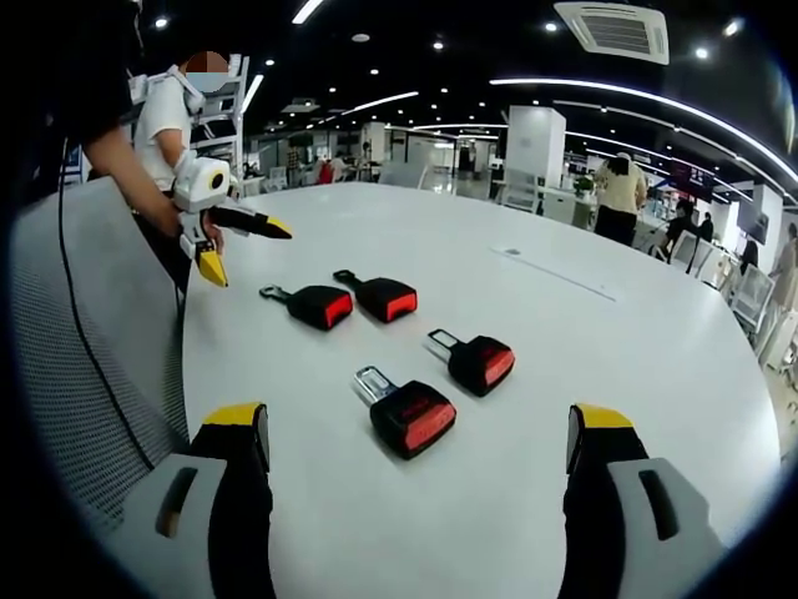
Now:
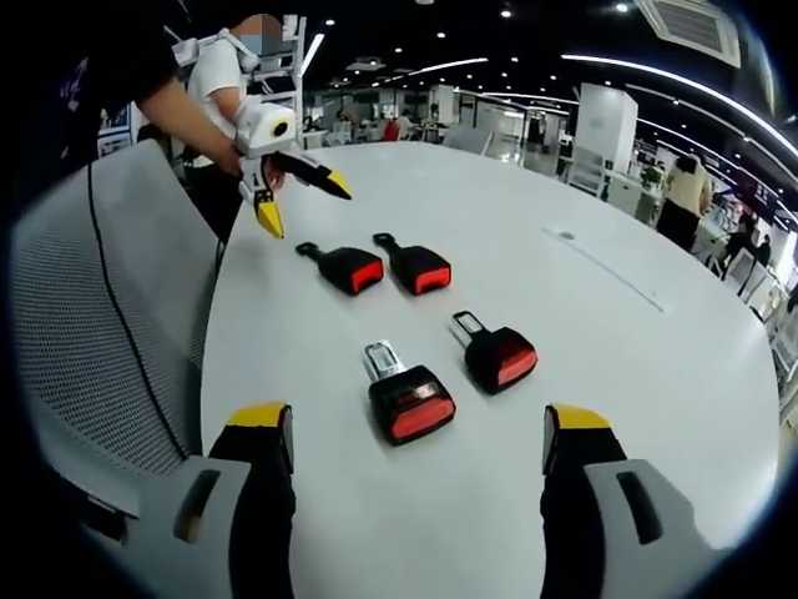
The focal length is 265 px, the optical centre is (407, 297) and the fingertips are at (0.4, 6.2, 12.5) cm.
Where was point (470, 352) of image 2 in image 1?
[452, 364]
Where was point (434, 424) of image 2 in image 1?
[440, 430]
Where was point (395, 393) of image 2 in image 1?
[398, 408]
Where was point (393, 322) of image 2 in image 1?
[371, 349]
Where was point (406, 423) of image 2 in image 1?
[416, 433]
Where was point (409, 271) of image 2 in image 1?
[378, 300]
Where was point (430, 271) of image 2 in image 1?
[398, 298]
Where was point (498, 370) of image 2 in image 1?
[484, 372]
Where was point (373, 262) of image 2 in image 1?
[342, 297]
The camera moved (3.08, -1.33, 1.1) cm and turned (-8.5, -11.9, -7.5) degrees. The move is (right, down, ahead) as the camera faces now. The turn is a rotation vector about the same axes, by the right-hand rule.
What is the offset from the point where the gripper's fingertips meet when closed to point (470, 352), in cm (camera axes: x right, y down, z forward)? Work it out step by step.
In image 1: (452, 364)
Lens distortion: small
Corrected for the turn = (452, 364) rotated by (8.5, 11.9, 7.5) degrees = (502, 335)
Disparity in x = 502 - 470 = 32 px
Pixels from centre = 502 - 407 = 95 px
Depth = (focal length · move right - pixels from centre · move ahead) / disparity = (265 · 3.08 - 95 · 1.1) / 32 = (816.2 - 104.5) / 32 = 711.7 / 32 = 22.2 cm
Right of the camera ≈ 5.5 cm
Down from the camera ≈ 4.8 cm
Offset = (right, down, depth) - fingertips = (5.5, 4.8, 22.2) - (0.4, 6.2, 12.5) = (5.1, -1.4, 9.7) cm
If I closed now, would that point be between the fingertips? no
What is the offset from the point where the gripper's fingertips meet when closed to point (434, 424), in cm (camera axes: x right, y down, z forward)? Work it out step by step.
In image 1: (440, 430)
Lens distortion: small
Corrected for the turn = (440, 430) rotated by (8.5, 11.9, 7.5) degrees = (479, 395)
Disparity in x = 479 - 434 = 45 px
Pixels from centre = 479 - 407 = 72 px
Depth = (focal length · move right - pixels from centre · move ahead) / disparity = (265 · 3.08 - 72 · 1.1) / 45 = (816.2 - 79.2) / 45 = 737 / 45 = 16.4 cm
Right of the camera ≈ 1.8 cm
Down from the camera ≈ 8.6 cm
Offset = (right, down, depth) - fingertips = (1.8, 8.6, 16.4) - (0.4, 6.2, 12.5) = (1.4, 2.4, 3.9) cm
If I closed now, would that point be between the fingertips? no
